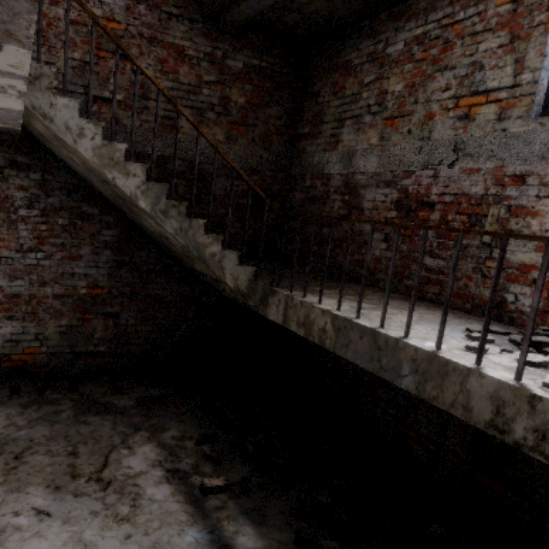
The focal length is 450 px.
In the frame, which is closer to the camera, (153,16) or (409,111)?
(409,111)

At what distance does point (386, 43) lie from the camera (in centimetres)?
581

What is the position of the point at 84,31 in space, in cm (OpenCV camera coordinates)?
(-242, -306, 554)

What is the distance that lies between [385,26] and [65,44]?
3949mm

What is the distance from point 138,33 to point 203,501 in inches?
223

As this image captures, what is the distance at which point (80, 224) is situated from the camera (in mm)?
5892

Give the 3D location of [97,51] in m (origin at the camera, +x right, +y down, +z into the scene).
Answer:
(-2.30, -2.86, 5.66)

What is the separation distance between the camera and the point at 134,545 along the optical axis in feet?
10.7

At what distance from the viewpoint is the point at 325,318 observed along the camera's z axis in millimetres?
3977

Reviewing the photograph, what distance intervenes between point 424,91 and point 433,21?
2.36 ft

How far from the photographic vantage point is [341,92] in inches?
255

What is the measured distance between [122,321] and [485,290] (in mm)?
4621

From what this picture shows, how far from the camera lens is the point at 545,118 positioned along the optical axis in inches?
166

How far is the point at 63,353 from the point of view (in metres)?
6.06

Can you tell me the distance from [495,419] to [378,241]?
3.31 metres

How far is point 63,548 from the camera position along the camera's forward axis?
10.1ft

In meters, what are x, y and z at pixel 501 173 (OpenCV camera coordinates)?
(2.03, -0.91, 4.51)

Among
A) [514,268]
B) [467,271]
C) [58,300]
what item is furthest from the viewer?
[58,300]

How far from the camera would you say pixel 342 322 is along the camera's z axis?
3.79m

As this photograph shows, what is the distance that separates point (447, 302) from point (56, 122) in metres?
3.19

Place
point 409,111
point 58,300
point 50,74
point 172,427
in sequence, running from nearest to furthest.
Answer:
1. point 50,74
2. point 172,427
3. point 409,111
4. point 58,300

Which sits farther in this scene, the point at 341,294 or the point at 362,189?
the point at 362,189

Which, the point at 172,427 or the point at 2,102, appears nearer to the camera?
the point at 2,102
